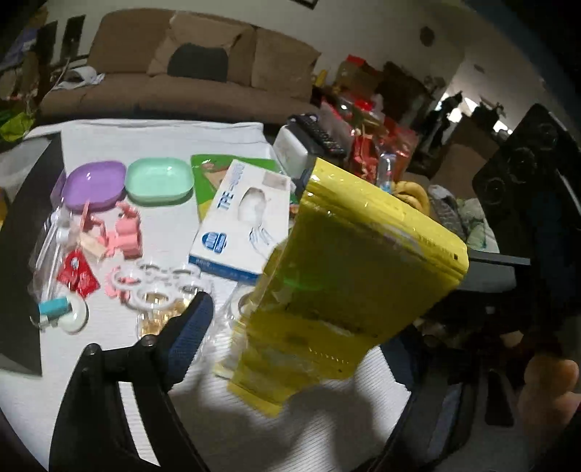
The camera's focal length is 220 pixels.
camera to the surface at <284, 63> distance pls Close to 52in.
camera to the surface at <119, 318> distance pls Close to 7in.
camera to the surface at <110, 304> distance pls Close to 8in.
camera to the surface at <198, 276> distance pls Close to 10in.
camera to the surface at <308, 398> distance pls Close to 8in.
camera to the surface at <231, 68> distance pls Close to 47in.
